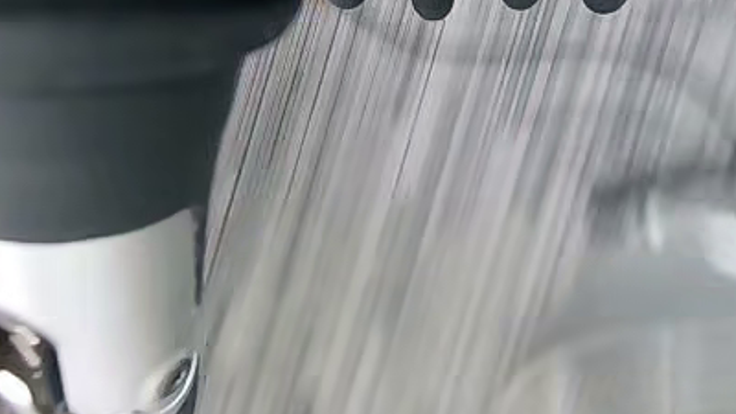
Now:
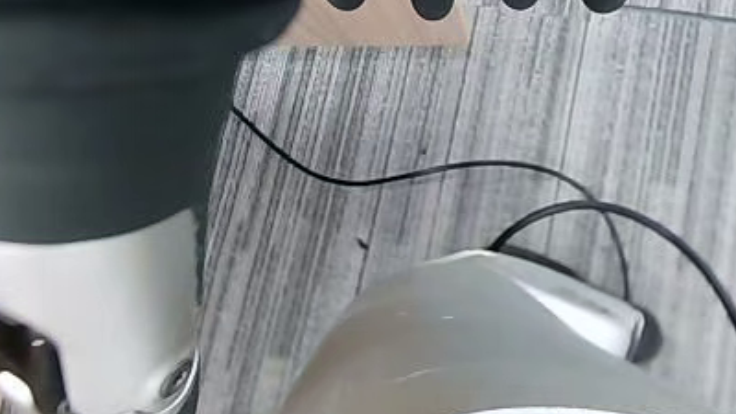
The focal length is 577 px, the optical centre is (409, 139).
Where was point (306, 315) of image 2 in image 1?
hidden
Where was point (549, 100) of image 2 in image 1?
[415, 44]
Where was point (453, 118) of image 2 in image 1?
[329, 54]
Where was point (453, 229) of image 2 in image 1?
[318, 154]
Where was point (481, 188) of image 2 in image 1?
[346, 120]
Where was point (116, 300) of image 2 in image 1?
on the gripper
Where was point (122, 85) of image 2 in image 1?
on the gripper
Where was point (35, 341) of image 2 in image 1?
on the gripper
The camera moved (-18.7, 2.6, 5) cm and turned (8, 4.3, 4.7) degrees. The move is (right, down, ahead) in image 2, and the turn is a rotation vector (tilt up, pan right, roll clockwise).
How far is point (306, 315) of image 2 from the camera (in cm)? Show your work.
In image 1: hidden, so can't triangulate
Estimated depth ≈ 57.6 cm
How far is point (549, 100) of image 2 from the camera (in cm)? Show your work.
In image 1: (415, 44)
Lens distortion: small
Without the rotation = (415, 44) rotated by (-8, -4.3, -4.7) degrees = (367, 127)
Shift in x = 367 − 549 = -182 px
Pixels from centre = 367 − 409 = -42 px
Depth = (focal length × move right − pixels from centre × move ahead) / shift = (577 × (-18.7) − (-42) × 5) / (-182) = (-10789.9 − (-210)) / (-182) = -10579.9 / (-182) = 58.1 cm
